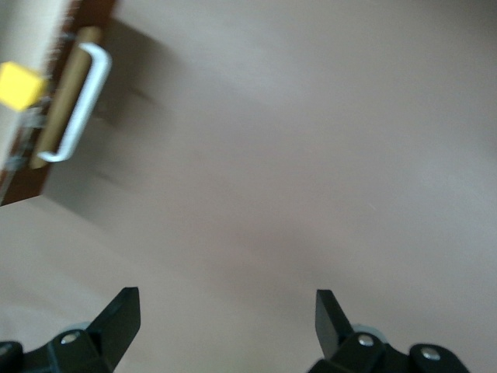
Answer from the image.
If the gripper travels 510 millimetres the way it's pointing, do its fingertips pass the point level with the white handle? (yes/no) Answer: Yes.
If the robot picked up the white handle, which horizontal direction would it need to carry it to reach the yellow block at (23, 85)? Answer: Left.
